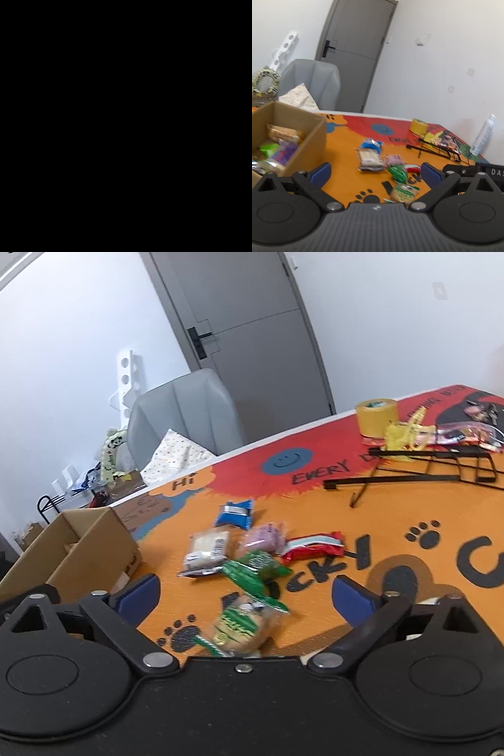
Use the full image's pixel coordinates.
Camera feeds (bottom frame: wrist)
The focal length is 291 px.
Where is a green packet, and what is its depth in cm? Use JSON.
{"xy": [258, 568], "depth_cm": 28.6}
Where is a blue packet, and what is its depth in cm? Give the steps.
Pixel: (234, 514)
Endpoints: (219, 511), (252, 515)
Span in pixels = sqrt((252 - 219)^2 + (515 - 511)^2) = 33 px
Real span ≈ 4.5 cm
Depth = focal length * real span / span in pixels = 291 * 4.5 / 33 = 39.7 cm
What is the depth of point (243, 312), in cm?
161.7
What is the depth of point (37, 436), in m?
1.894
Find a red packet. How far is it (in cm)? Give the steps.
Pixel: (313, 547)
Endpoints: (282, 552), (343, 543)
Span in pixels = sqrt((343 - 282)^2 + (552 - 543)^2) = 62 px
Real span ≈ 6.8 cm
Depth = focal length * real span / span in pixels = 291 * 6.8 / 62 = 31.9 cm
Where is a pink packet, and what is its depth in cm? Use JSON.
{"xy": [264, 537], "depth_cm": 33.3}
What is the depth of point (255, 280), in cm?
149.0
